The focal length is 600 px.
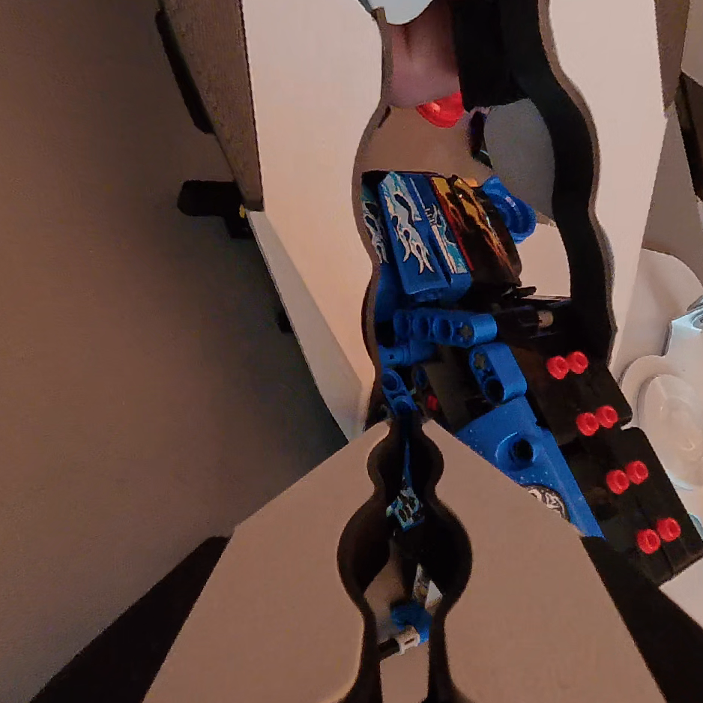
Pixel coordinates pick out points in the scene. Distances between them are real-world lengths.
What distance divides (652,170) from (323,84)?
79 millimetres

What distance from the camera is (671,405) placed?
295mm

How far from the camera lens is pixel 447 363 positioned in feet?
0.531

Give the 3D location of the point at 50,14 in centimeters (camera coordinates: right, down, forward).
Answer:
(-9.5, -10.3, 23.6)

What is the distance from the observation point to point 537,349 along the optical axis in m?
0.153

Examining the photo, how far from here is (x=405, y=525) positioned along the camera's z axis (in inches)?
6.09

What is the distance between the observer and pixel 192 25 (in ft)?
0.390

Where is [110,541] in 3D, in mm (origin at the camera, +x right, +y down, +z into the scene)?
(-65, 54, 164)

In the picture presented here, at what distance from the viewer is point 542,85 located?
0.468 feet

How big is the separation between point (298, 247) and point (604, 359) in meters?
0.088

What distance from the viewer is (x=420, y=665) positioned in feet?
0.606

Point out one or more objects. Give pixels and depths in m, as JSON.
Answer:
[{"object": "model", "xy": [513, 408], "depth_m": 0.138}]

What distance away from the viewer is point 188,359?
0.200 meters
